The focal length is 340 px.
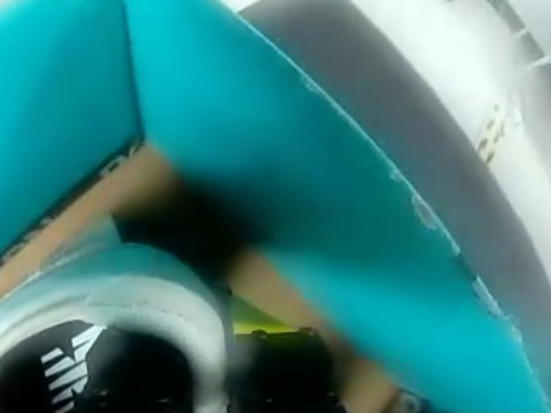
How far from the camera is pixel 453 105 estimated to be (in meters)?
1.409

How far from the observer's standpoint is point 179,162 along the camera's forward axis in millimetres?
181

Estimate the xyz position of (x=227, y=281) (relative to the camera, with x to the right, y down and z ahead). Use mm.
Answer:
(-28, 45, 201)

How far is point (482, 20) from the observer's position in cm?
167.6

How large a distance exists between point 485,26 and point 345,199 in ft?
7.804

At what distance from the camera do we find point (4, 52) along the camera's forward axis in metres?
0.058

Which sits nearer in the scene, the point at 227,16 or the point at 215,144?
the point at 227,16

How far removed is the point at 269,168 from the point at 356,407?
0.205 metres

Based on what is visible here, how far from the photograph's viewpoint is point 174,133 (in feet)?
0.493

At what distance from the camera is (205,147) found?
5.37 inches

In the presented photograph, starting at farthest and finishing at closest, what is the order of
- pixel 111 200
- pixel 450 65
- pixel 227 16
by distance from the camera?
pixel 450 65 → pixel 111 200 → pixel 227 16

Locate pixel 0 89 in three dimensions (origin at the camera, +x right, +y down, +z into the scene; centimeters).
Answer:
(-7.4, -3.1, 6.6)

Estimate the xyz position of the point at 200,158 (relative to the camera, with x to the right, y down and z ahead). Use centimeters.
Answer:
(-3.4, -2.2, 15.3)

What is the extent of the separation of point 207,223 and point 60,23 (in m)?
0.147

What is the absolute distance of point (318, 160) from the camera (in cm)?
8.8

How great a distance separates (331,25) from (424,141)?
0.432 feet

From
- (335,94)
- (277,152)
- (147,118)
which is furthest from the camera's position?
(335,94)

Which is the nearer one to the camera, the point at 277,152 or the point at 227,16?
the point at 227,16

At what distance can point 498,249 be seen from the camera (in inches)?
11.80

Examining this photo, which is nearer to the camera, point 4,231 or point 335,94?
point 4,231

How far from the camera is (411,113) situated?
0.925ft

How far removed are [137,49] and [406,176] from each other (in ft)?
0.754

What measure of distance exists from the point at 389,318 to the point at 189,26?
0.133m
